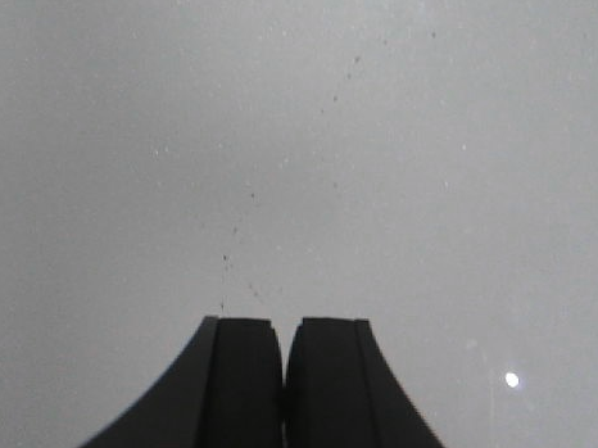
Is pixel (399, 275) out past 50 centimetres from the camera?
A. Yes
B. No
B
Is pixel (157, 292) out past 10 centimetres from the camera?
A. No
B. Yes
B
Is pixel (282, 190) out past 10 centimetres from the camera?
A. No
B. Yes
B
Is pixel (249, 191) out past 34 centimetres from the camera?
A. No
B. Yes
A
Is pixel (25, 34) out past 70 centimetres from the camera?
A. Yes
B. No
B
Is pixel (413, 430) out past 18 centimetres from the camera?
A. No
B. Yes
A
